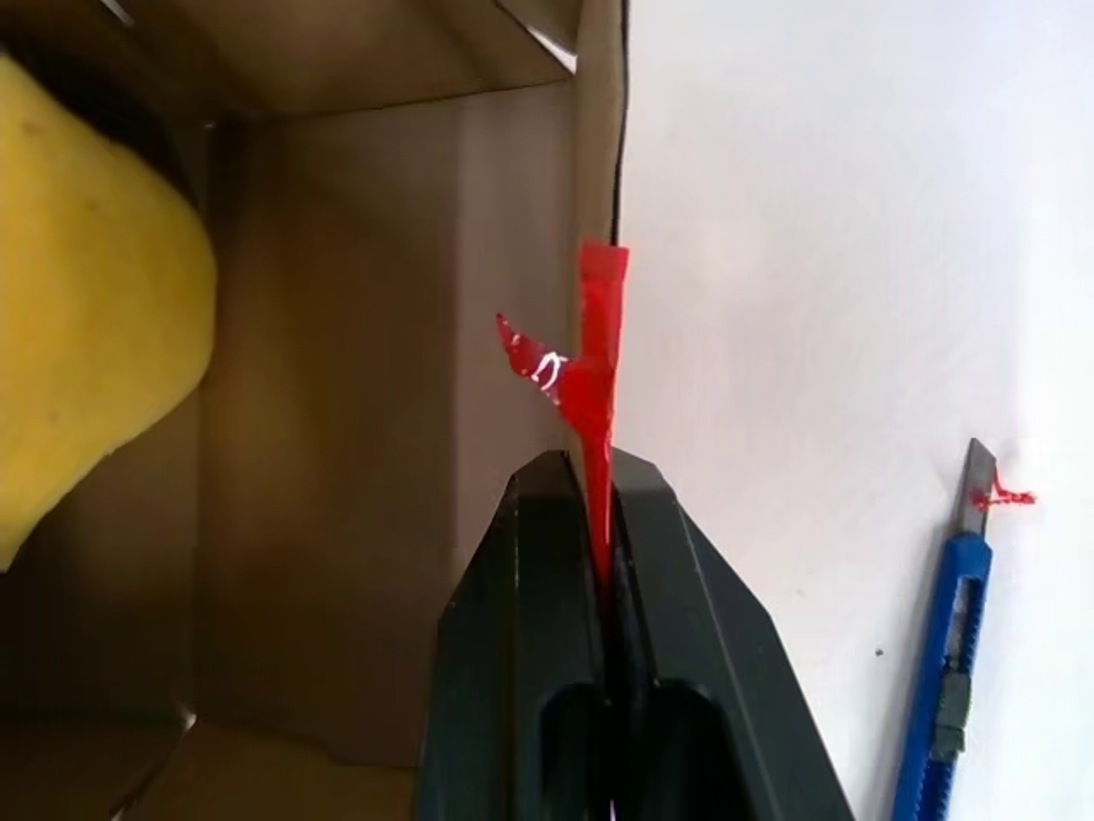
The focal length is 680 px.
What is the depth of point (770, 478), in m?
0.18
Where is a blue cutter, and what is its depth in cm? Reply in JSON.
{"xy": [932, 744], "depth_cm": 18.1}
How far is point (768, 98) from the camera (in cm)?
18.7
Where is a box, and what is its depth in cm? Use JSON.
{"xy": [164, 705], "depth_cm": 15.3}
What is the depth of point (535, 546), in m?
0.07
